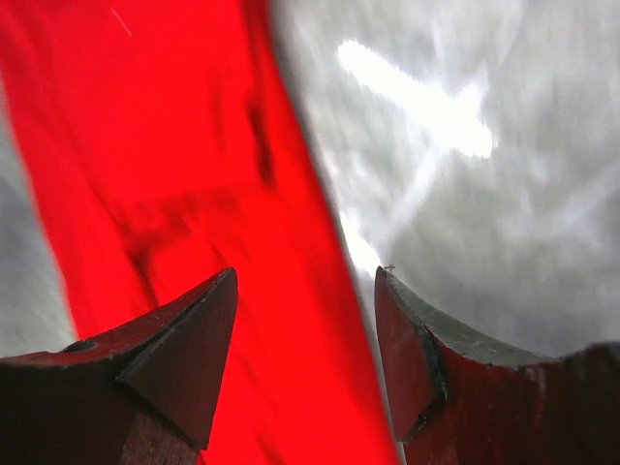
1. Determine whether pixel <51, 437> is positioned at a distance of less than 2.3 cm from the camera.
No
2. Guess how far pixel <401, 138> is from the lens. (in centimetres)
Around 17.7 cm
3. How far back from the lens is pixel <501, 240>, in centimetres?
Around 16.4 cm
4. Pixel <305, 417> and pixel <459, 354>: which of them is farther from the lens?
Pixel <305, 417>
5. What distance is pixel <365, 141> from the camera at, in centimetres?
Around 18.6 cm
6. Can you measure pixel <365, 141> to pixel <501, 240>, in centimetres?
Around 7.7 cm
